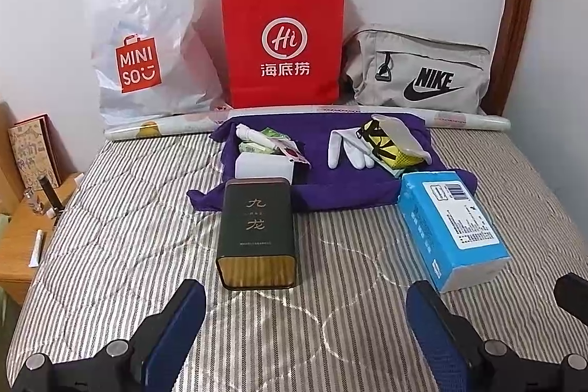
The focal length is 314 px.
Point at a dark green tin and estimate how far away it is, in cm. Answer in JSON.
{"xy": [257, 231], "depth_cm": 31.6}
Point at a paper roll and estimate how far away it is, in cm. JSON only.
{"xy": [158, 128], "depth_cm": 53.4}
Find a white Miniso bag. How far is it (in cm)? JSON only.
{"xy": [142, 46], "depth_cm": 44.5}
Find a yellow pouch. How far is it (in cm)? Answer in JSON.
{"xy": [388, 146], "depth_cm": 45.9}
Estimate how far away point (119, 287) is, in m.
0.32
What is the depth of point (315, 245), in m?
0.39
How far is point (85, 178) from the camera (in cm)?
46.5
